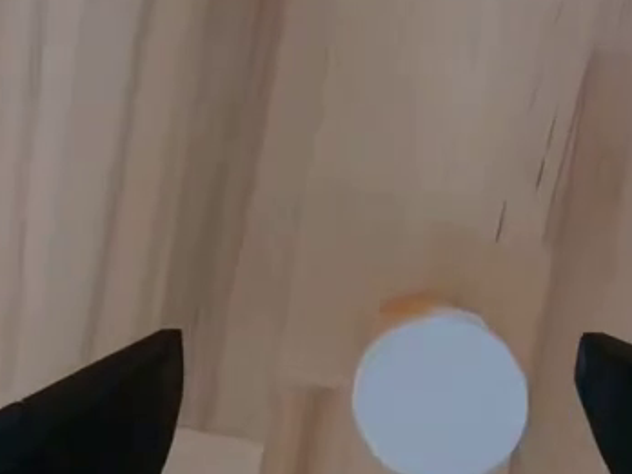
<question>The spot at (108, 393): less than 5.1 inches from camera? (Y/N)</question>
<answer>Y</answer>
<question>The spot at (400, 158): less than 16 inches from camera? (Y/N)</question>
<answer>Y</answer>
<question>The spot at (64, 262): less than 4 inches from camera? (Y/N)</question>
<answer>N</answer>
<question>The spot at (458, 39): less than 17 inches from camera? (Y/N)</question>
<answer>Y</answer>
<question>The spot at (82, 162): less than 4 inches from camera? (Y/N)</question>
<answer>N</answer>
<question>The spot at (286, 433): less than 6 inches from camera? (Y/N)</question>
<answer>N</answer>
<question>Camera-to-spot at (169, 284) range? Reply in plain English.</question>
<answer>Estimated at 8.8 inches.</answer>
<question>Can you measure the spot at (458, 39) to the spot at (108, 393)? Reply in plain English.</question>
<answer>I get 7.1 inches.</answer>
